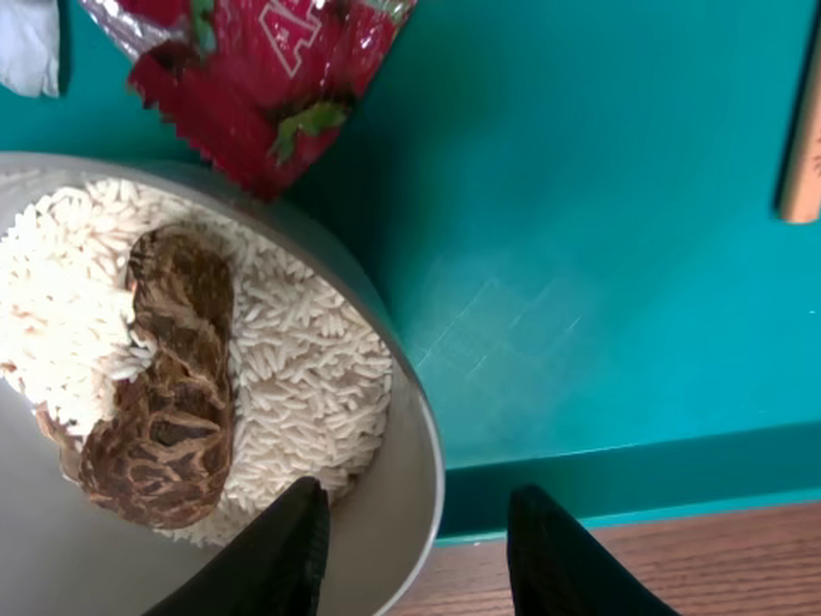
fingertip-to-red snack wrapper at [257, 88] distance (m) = 0.07
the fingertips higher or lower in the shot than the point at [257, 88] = lower
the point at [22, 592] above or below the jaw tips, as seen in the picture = below
